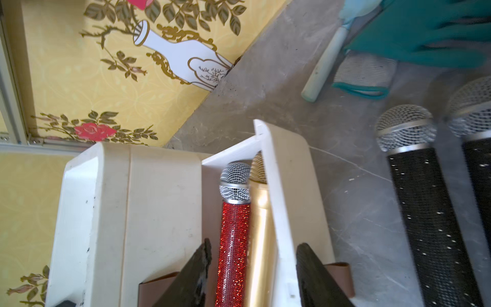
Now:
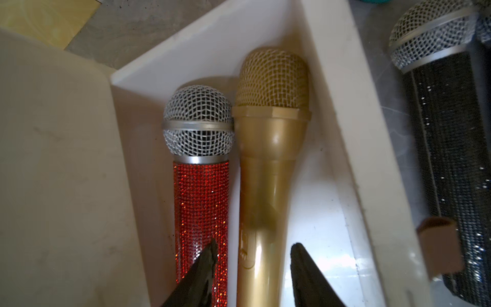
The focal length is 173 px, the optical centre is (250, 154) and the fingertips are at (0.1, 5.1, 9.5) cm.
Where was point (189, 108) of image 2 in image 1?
[229, 176]
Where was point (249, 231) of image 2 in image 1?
[254, 244]
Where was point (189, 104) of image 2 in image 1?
[229, 174]
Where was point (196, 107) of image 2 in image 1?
[232, 176]
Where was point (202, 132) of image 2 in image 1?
[233, 188]
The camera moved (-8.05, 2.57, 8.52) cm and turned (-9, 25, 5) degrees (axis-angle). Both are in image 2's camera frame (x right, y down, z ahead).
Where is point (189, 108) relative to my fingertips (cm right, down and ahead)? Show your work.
Match in image 1: (229, 176)
Lens distortion: small, but non-square pixels can throw off triangulation
Estimated depth ≈ 11.0 cm
Right of the camera ≈ -3.9 cm
Down from the camera ≈ -2.7 cm
Offset = (right, down, depth) − fingertips = (-3.9, -2.7, 11.0) − (0.1, 5.1, 9.5) = (-4.0, -7.8, 1.5) cm
If I closed now, would that point be between the fingertips? no
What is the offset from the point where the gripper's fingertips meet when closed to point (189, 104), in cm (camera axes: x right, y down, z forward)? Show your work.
Match in image 1: (229, 174)
Lens distortion: small, but non-square pixels can throw off triangulation
Estimated depth ≈ 11.1 cm
Right of the camera ≈ -4.0 cm
Down from the camera ≈ -3.0 cm
Offset = (right, down, depth) − fingertips = (-4.0, -3.0, 11.1) − (0.1, 5.1, 9.5) = (-4.1, -8.1, 1.6) cm
If I closed now, would that point be between the fingertips? no
